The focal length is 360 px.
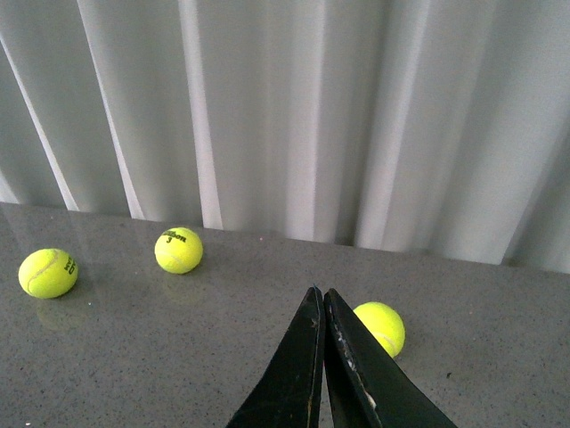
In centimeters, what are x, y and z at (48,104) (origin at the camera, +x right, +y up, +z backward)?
(-38.1, 18.3, -56.4)

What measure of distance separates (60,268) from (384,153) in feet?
1.576

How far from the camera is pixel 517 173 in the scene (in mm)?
499

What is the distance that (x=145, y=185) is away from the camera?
630mm

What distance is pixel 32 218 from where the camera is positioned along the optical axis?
67.1cm

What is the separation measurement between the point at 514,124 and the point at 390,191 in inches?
7.20

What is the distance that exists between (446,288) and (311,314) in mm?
515

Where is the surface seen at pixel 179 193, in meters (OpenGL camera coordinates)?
(-0.198, 0.046, -0.662)

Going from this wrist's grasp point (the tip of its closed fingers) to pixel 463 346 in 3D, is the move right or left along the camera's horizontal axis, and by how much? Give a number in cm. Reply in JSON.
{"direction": "right", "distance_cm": 21.6}

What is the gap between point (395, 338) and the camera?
0.390m

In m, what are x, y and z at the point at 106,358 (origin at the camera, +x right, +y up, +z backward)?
(-0.213, -0.166, -0.418)

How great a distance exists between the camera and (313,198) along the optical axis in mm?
572

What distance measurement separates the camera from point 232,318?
474 mm

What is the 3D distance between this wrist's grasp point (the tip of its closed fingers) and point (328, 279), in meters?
0.454

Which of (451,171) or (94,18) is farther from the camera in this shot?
(451,171)

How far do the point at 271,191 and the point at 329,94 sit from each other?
0.196 meters

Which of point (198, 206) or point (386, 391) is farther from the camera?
point (198, 206)

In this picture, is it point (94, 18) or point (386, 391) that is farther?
point (94, 18)

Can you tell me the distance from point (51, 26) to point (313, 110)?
39.9cm

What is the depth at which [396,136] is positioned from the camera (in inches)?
19.41

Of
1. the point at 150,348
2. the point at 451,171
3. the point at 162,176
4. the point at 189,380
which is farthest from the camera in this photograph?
the point at 162,176

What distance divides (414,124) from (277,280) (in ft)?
0.974

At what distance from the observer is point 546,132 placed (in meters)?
0.461

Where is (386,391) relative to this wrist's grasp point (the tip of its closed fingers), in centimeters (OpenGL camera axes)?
(1.0, -0.8, 3.8)

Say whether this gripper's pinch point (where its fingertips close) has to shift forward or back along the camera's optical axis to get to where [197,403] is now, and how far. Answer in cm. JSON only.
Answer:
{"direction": "forward", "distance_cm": 27.3}

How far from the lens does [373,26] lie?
1.463ft

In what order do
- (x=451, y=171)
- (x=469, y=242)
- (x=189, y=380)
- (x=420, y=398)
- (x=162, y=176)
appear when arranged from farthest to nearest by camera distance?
(x=162, y=176) > (x=469, y=242) > (x=451, y=171) > (x=189, y=380) > (x=420, y=398)
